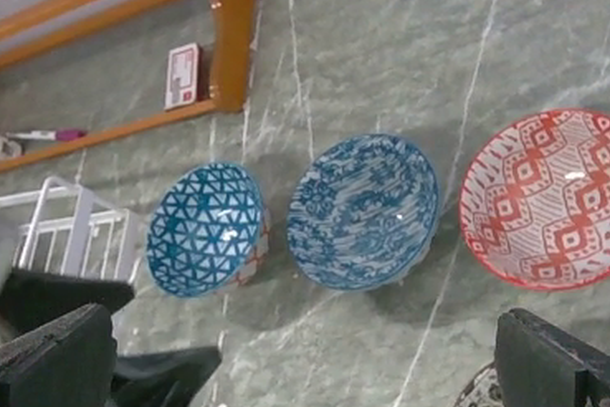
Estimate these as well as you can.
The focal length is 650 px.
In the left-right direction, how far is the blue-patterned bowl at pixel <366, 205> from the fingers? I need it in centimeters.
Laterally, the blue-patterned bowl at pixel <366, 205> lies away from the gripper tips by 3.2 cm right.
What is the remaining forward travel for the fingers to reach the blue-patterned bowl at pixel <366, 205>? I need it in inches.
To be level with the blue-patterned bowl at pixel <366, 205>, the gripper must still advance 10.4 in.
